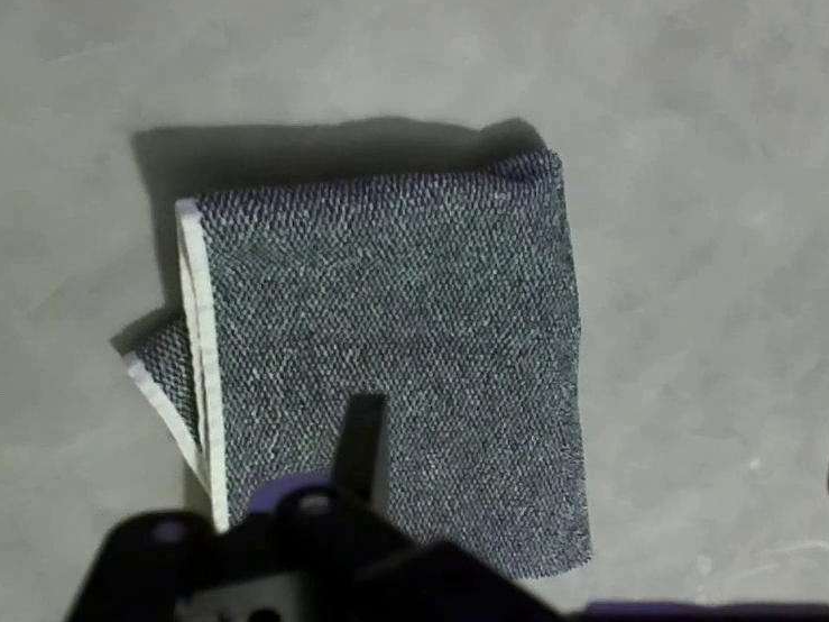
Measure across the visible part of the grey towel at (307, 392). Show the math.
Physical span ≈ 21.3 cm
Opposite edges: (160, 411), (577, 359)
Span in the image = √((577 − 160)² + (411 − 359)²) = 420 px
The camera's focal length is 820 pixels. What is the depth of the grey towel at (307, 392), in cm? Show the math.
Distance from the camera = focal length × physical span ÷ span in the image = 820 × 21.3 ÷ 420 = 41.6 cm
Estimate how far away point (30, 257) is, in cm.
37.0
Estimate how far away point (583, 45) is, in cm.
41.1
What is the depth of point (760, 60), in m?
0.45
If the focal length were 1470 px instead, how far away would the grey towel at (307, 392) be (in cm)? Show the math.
Distance from the camera = focal length × physical span ÷ span in the image = 1470 × 21.3 ÷ 420 = 74.5 cm
